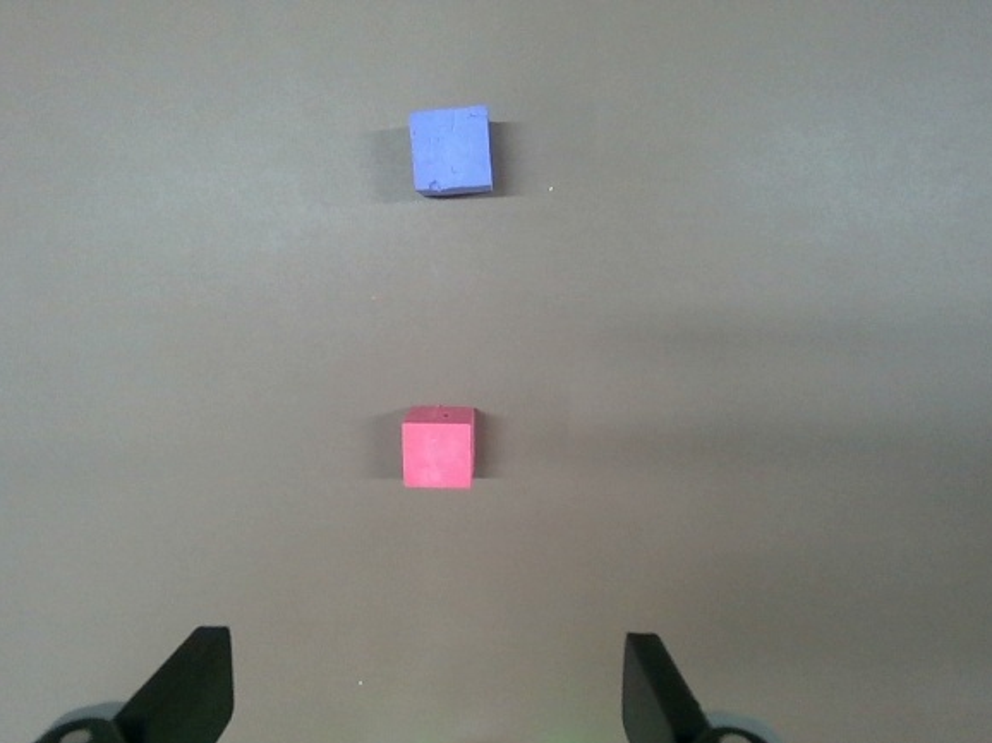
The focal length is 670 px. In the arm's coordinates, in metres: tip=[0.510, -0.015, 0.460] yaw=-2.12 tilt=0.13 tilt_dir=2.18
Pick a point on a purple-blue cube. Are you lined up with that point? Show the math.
Purple-blue cube: pixel (452, 153)
Where the gripper would land: (484, 383)
Offset right in the picture ≈ -0.019 m
Offset up in the picture ≈ 0.192 m
Picture right, in the arm's axes = (cos(yaw), sin(yaw)) = (cos(-2.12), sin(-2.12)) = (-0.522, -0.853)
Picture up, in the arm's axes = (-sin(yaw), cos(yaw)) = (0.853, -0.522)
Move = offset right × picture right + offset up × picture up = -0.019 × (-0.522, -0.853) + 0.192 × (0.853, -0.522) = (0.174, -0.084) m
Target = tip + move = (0.510, -0.015) + (0.174, -0.084) = (0.684, -0.099) m
Length of the move = √(0.174² + (-0.084)²) = 0.193 m
Lined up (within 0.02 m)? 0.193 ≥ 0.02, so no
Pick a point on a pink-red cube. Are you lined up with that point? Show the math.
Pink-red cube: pixel (436, 433)
Where the gripper would land: (484, 383)
Offset right in the picture ≈ -0.040 m
Offset up in the picture ≈ -0.033 m
Picture right, in the arm's axes = (cos(yaw), sin(yaw)) = (cos(-2.12), sin(-2.12)) = (-0.522, -0.853)
Picture up, in the arm's axes = (-sin(yaw), cos(yaw)) = (0.853, -0.522)
Move = offset right × picture right + offset up × picture up = -0.040 × (-0.522, -0.853) + (-0.033) × (0.853, -0.522) = (-0.007, 0.051) m
Target = tip + move = (0.510, -0.015) + (-0.007, 0.051) = (0.503, 0.036) m
Length of the move = √((-0.007)² + 0.051²) = 0.051 m
Lined up (within 0.02 m)? 0.051 ≥ 0.02, so no
